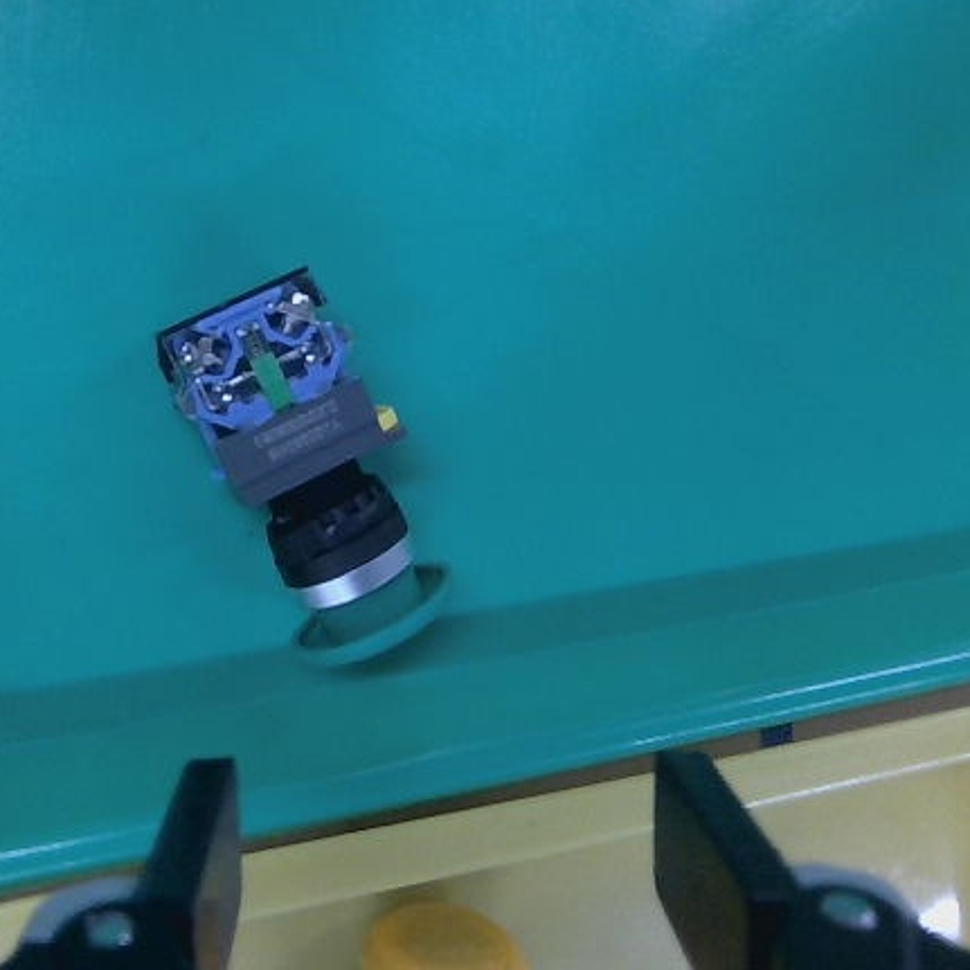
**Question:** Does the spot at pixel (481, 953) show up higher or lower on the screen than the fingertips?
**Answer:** Lower.

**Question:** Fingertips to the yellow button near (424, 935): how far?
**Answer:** About 10.2 centimeters.

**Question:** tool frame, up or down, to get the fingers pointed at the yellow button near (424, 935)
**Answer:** Down.

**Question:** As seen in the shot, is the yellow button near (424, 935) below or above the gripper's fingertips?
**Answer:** Below.

